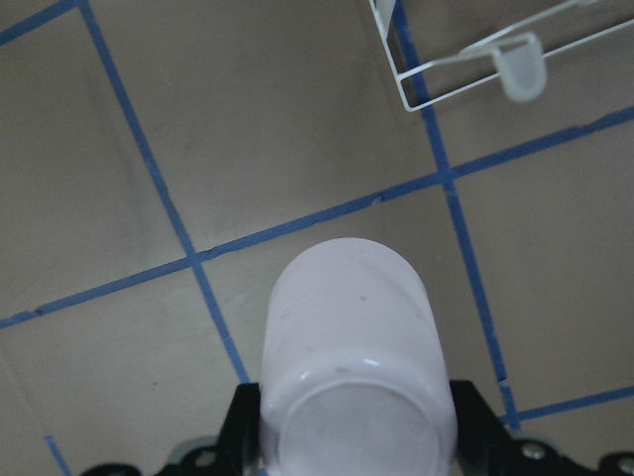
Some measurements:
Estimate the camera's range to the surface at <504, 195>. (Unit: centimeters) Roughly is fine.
38 centimeters

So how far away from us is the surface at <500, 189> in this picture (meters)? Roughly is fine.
0.38 meters

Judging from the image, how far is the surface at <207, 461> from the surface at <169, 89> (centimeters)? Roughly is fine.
35 centimeters

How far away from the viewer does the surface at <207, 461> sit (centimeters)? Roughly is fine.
11 centimeters

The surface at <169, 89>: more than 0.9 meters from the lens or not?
no

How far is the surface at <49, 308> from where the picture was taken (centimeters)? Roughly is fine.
47 centimeters

